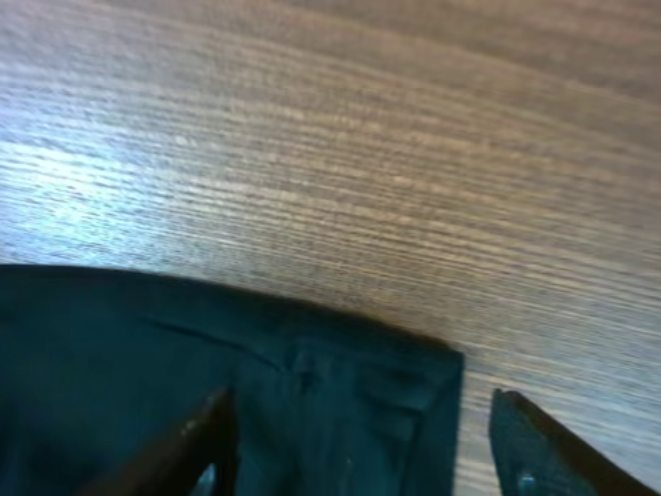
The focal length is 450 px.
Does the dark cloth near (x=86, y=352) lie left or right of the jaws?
left
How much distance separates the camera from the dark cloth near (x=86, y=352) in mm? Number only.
145
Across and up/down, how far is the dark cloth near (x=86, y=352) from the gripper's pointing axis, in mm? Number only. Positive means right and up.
[-95, -21]
